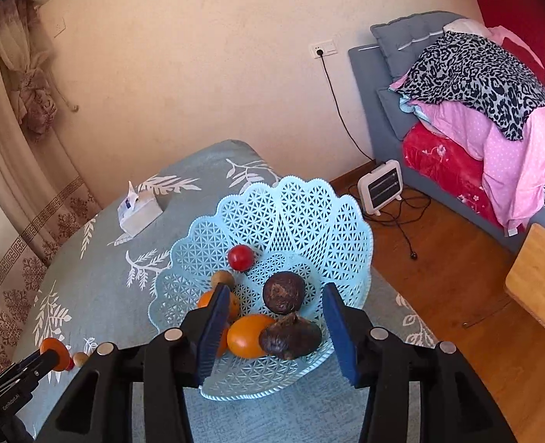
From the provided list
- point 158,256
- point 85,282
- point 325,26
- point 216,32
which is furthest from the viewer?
point 325,26

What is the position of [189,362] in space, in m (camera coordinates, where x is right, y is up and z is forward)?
(-0.027, -0.046, 0.065)

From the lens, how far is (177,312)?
8.68 inches

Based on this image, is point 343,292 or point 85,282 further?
point 85,282

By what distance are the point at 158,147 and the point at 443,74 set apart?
1.578 meters

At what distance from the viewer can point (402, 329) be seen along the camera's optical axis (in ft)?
0.516

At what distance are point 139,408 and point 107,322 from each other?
174 mm

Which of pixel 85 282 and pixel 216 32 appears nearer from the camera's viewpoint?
pixel 85 282

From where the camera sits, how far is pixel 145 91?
37.80 inches

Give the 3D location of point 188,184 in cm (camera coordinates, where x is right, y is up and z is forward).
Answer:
(-19.9, 8.8, 53.6)

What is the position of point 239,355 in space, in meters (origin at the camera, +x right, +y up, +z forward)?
(-0.027, -0.107, 0.169)

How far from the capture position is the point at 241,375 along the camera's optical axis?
0.154 m

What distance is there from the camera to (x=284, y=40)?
104.4 centimetres

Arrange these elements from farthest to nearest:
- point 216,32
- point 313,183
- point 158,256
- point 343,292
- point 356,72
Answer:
point 356,72, point 216,32, point 158,256, point 313,183, point 343,292

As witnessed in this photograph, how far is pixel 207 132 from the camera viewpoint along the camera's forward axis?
117.9 cm

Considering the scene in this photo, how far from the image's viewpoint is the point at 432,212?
3.705 ft

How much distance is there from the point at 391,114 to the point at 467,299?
1063mm

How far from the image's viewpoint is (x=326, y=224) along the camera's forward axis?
8.90 inches

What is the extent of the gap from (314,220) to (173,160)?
1157 millimetres

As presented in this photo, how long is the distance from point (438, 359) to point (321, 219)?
182 millimetres

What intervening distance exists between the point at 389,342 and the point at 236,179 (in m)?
0.419

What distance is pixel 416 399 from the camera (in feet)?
0.340

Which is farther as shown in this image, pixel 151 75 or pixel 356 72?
pixel 356 72
